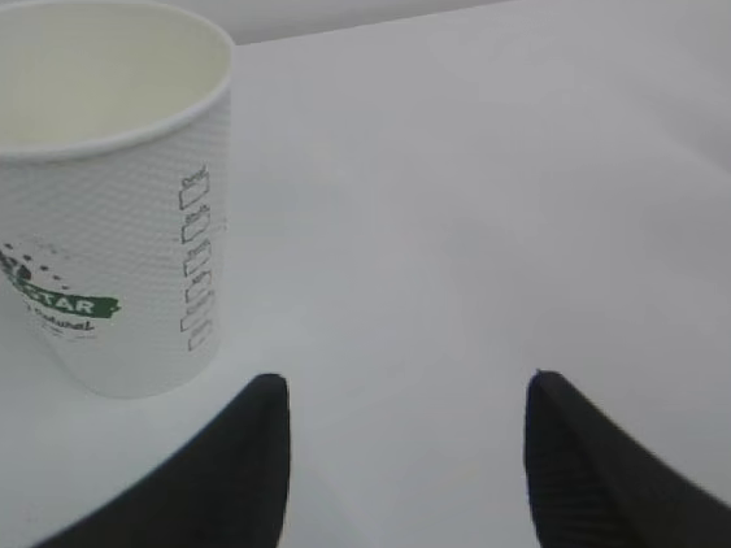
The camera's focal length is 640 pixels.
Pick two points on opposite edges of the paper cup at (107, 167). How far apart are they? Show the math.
Real span ≈ 13.0 cm
Edge pixels: (107, 0), (107, 395)
Span in pixels = 395 − 0 = 395 px
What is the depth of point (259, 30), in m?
0.453
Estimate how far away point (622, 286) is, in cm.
29.4
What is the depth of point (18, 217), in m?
0.157
